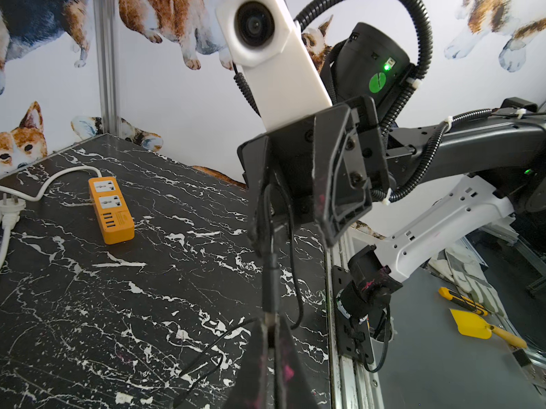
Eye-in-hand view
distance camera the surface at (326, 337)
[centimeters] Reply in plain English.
Looking through the camera, the surface at (326, 337) is about 44.0 centimeters away.
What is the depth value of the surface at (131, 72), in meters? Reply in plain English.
Along the camera's viewing axis, the surface at (131, 72) is 0.627 meters out.
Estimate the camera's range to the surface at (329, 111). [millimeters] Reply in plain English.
From the lens, the surface at (329, 111) is about 132 millimeters away.
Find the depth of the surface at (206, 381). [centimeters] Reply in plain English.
The surface at (206, 381) lies at roughly 32.8 centimeters from the camera.
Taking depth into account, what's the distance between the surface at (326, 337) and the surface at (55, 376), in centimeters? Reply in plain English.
As the crow flies, the surface at (326, 337) to the surface at (55, 376) is 39.9 centimeters.
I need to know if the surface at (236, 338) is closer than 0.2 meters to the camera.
no
